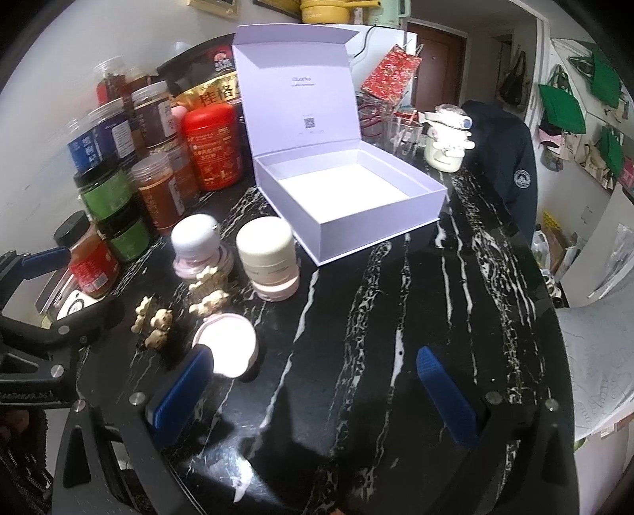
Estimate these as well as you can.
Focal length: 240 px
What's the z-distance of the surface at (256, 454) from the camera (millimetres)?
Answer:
150 millimetres
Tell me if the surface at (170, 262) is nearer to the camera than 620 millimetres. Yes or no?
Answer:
yes
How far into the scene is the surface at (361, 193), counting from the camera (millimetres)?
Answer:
391 millimetres
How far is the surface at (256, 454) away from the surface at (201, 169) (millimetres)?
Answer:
423 millimetres
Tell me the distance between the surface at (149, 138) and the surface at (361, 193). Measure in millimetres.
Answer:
363 millimetres
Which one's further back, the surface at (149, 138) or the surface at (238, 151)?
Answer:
the surface at (238, 151)
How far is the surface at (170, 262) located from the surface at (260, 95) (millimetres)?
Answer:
303 millimetres
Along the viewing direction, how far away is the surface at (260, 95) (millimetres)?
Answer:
319 millimetres
